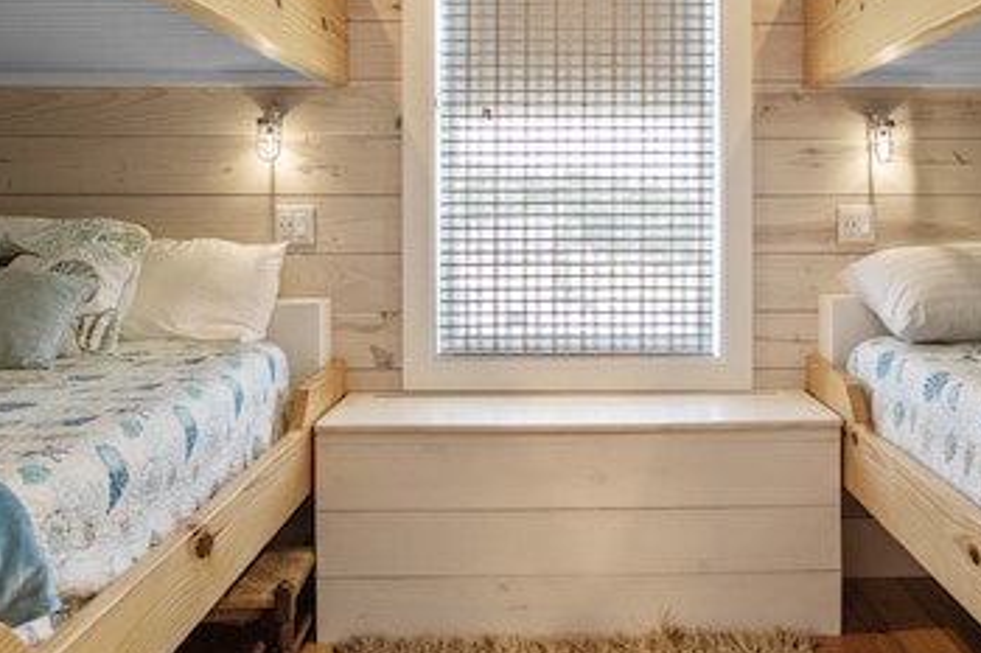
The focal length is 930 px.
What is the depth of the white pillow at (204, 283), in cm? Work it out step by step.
Endpoints: (133, 290), (279, 294)
Real span ≈ 34.7 cm
Span in pixels = √((279 - 133)² + (294 - 290)²) = 146 px
Depth = focal length · real span / span in pixels = 930 · 34.7 / 146 = 221.0 cm
